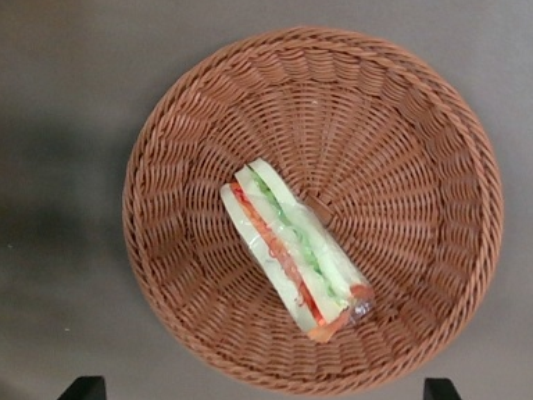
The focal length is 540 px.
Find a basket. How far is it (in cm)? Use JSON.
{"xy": [444, 122], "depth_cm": 39.6}
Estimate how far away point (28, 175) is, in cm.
47.3
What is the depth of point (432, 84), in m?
0.386
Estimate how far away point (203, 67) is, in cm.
39.0
